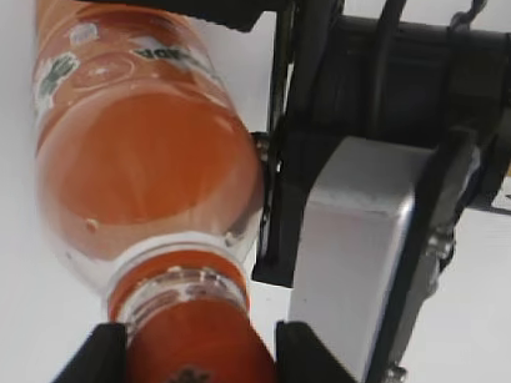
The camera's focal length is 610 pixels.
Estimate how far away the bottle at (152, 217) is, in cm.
15.5
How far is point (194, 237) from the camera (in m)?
0.137
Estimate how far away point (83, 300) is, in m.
0.427
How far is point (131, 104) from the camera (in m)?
0.147
